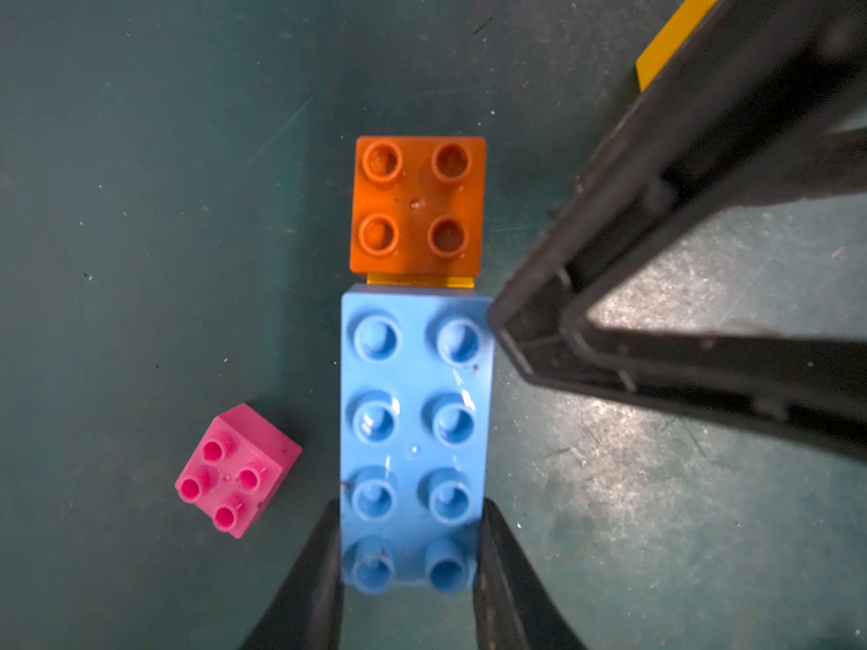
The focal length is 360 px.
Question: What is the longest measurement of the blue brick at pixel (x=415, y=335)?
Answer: At full length, the blue brick at pixel (x=415, y=335) measures close to 6.5 centimetres.

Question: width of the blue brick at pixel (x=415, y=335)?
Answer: The estimated width of the blue brick at pixel (x=415, y=335) is 3.3 centimetres.

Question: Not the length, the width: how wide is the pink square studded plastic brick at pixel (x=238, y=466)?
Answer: The estimated width of the pink square studded plastic brick at pixel (x=238, y=466) is 3.1 centimetres.

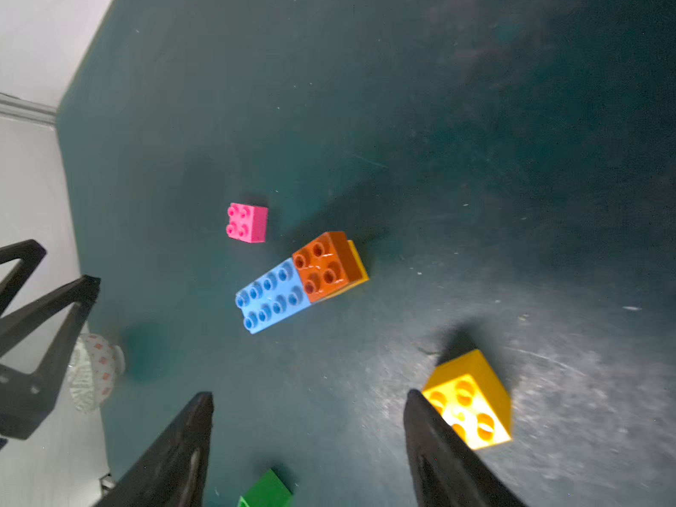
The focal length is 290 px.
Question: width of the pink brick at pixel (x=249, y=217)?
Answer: The estimated width of the pink brick at pixel (x=249, y=217) is 3.6 centimetres.

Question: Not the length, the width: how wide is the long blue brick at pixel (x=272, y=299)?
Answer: The estimated width of the long blue brick at pixel (x=272, y=299) is 3.1 centimetres.

